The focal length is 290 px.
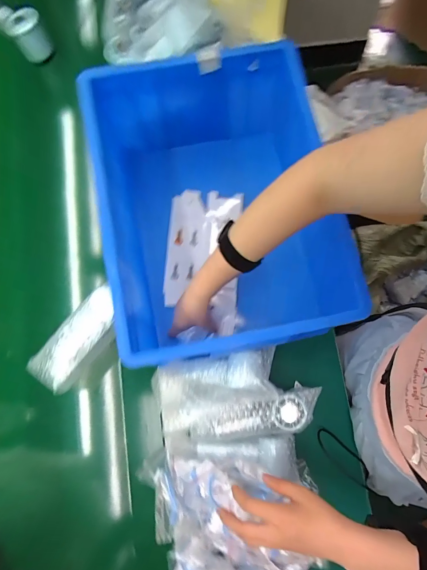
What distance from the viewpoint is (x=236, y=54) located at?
53.5 cm

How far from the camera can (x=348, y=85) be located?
1191mm

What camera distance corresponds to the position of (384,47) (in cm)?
174.0

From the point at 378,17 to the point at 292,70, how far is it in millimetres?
1605

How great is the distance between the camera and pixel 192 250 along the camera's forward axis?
0.603 m

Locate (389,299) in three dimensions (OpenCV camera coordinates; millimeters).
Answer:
(552, 60, 876)

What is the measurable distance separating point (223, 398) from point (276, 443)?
0.120m

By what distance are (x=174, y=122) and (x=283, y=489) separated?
25.28 inches

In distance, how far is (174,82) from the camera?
1.842 feet

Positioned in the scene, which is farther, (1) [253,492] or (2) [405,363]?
(1) [253,492]

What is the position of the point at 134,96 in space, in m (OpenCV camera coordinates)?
(-0.127, -0.301, 0.572)

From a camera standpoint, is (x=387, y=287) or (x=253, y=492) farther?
(x=387, y=287)

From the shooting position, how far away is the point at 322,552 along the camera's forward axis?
10.08 inches

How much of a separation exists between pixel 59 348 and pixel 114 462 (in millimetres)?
642

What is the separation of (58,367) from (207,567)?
0.398m

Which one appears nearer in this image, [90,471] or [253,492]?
[253,492]

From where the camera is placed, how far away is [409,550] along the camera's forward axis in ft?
0.780

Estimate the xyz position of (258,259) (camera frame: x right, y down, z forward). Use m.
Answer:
(0.061, -0.025, 0.384)

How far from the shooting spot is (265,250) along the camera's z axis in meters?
0.371

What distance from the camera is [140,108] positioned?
1.936 feet

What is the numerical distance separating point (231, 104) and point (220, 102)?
0.024 m

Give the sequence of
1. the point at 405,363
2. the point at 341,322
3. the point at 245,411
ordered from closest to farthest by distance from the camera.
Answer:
the point at 405,363 → the point at 341,322 → the point at 245,411

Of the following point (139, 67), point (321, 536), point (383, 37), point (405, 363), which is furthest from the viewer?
point (383, 37)
